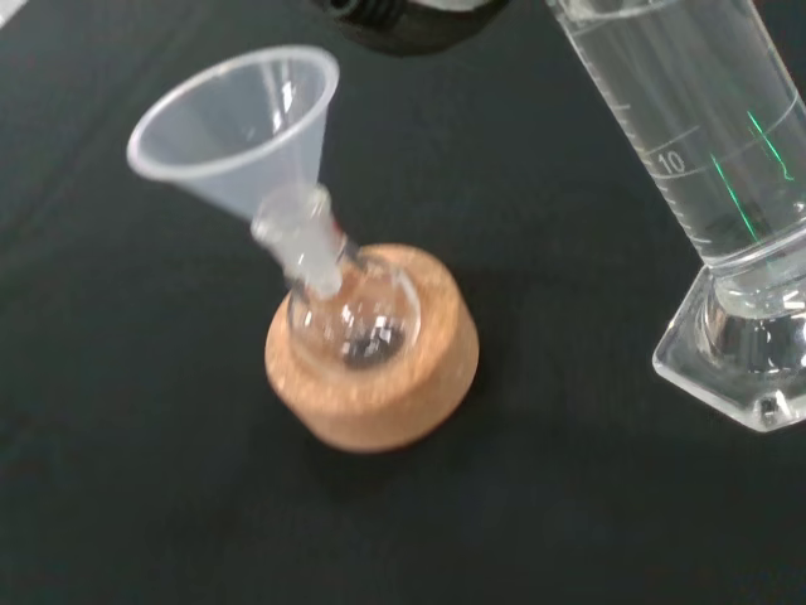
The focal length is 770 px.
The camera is 24.5 centimetres above the table.
